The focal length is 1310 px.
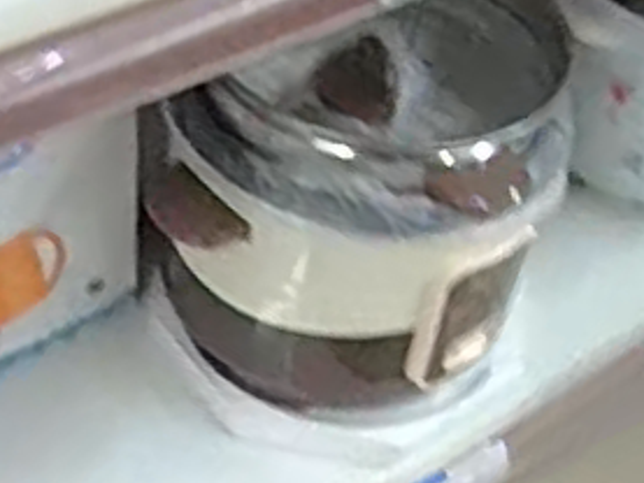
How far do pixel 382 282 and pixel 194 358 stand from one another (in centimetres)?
19.2

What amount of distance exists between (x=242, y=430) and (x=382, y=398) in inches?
4.07

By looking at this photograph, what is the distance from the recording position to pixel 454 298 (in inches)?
32.92

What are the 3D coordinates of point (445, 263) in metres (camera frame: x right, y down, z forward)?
(0.077, 0.014, 0.830)

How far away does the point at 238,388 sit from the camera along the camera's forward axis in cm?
96.1

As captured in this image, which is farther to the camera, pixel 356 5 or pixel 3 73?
pixel 356 5

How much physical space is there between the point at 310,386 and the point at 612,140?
0.327m

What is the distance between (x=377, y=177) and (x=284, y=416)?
9.89 inches

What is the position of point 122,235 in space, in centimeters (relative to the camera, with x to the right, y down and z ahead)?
(-14.4, -0.4, 93.9)

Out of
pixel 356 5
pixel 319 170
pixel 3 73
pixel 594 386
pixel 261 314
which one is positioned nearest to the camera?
pixel 3 73

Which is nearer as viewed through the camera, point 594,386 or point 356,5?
point 356,5

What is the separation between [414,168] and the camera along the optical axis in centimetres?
78.2

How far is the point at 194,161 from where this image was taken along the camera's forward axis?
32.14 inches

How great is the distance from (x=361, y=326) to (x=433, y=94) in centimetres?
15.8

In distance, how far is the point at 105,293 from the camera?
959mm

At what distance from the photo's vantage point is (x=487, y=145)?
0.805m

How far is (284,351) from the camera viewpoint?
96.3cm

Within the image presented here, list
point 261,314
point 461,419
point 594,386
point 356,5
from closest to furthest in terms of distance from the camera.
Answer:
point 356,5 < point 261,314 < point 461,419 < point 594,386

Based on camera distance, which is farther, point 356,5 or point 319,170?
point 319,170

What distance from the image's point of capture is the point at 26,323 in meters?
0.919

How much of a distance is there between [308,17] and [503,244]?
275 mm

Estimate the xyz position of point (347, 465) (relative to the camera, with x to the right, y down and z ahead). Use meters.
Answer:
(0.018, 0.159, 0.927)

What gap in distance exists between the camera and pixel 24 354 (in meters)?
0.937
